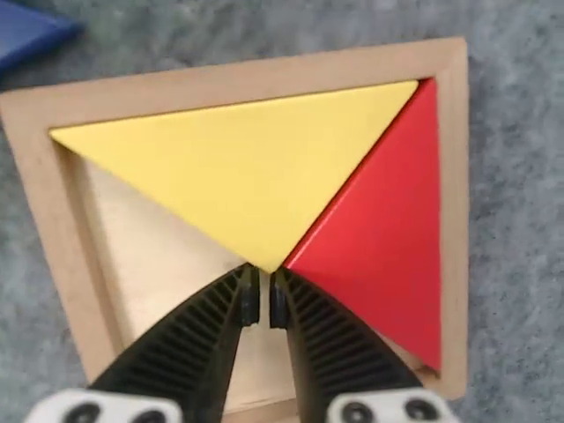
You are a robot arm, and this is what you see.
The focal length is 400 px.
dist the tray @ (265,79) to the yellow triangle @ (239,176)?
approximately 2.6 cm

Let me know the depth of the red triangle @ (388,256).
approximately 12.7 cm

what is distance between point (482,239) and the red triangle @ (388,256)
approximately 3.6 cm

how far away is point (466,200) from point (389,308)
approximately 4.3 cm

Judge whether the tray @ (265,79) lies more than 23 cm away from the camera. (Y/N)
N

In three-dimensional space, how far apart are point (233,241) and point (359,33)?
approximately 6.8 cm

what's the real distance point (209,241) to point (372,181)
approximately 5.2 cm

